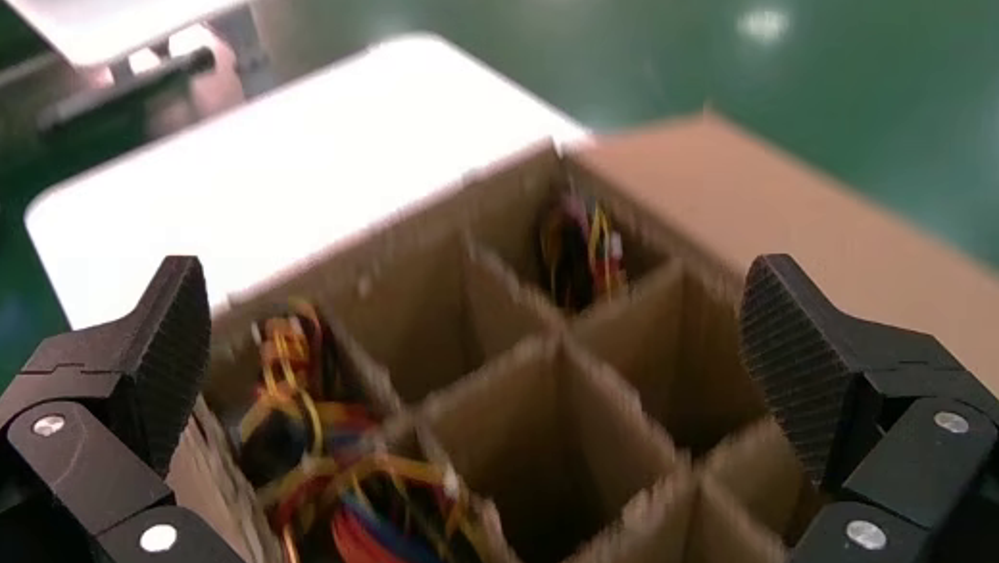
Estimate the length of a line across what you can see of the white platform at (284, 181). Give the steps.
Real span ≈ 59.4 cm
Edges: (53, 282), (512, 83)
Span in the image = √((512 - 53)² + (282 - 83)²) = 500 px
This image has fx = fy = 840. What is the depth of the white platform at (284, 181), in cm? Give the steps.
Distance = focal length × real span / span in the image = 840 × 59.4 / 500 = 99.8 cm
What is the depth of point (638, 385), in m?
0.462
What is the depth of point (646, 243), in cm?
45.4
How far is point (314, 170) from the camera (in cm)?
98.5
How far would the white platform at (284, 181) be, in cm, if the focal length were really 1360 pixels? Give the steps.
Distance = focal length × real span / span in the image = 1360 × 59.4 / 500 = 161.6 cm
